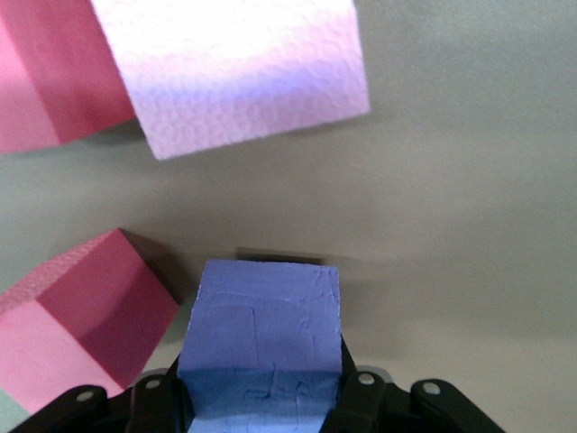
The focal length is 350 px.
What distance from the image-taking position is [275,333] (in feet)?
0.426

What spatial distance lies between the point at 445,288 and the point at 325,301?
7.3cm

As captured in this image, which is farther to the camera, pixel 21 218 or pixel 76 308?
pixel 21 218

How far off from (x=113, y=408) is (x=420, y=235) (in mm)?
141

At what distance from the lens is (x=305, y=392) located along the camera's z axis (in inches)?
4.73

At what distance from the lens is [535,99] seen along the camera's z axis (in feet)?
0.441

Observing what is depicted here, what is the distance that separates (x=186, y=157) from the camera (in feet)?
0.533

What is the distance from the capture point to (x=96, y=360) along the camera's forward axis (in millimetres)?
145

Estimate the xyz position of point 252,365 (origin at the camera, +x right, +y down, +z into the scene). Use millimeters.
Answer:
(-13, 50, 118)

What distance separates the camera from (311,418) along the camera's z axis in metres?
0.124

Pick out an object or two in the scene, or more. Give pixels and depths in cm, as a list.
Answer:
- purple block (260, 337): 12.8 cm

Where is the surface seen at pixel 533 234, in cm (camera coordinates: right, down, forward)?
(11.2, 0.7, 16.0)

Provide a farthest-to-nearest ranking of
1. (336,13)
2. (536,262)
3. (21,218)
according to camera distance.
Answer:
(21,218) > (536,262) > (336,13)

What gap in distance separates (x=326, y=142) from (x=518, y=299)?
127 millimetres

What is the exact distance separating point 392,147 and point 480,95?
0.126 feet

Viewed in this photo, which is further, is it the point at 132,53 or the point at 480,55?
the point at 480,55

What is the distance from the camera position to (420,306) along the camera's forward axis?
0.605 ft

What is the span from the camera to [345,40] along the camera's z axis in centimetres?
7.8
